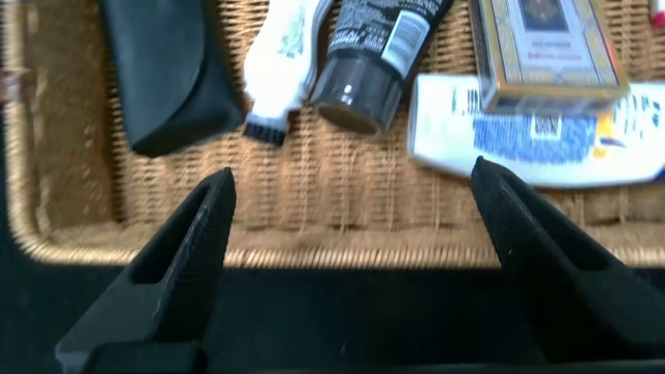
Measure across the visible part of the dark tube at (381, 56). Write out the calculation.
Actual size: about 5.0 cm
Opposite edges: (334, 33), (412, 72)
Size in the image = sqrt((412 - 334)^2 + (72 - 33)^2) = 87 px
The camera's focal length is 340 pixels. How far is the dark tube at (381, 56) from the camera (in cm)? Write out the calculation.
Distance = focal length * actual size / size in the image = 340 * 5.0 / 87 = 19.5 cm
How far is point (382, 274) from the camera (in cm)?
23.0
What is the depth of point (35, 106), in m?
0.187
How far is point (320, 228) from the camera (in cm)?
22.9
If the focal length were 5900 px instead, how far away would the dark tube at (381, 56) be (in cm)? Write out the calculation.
Distance = focal length * actual size / size in the image = 5900 * 5.0 / 87 = 339.1 cm
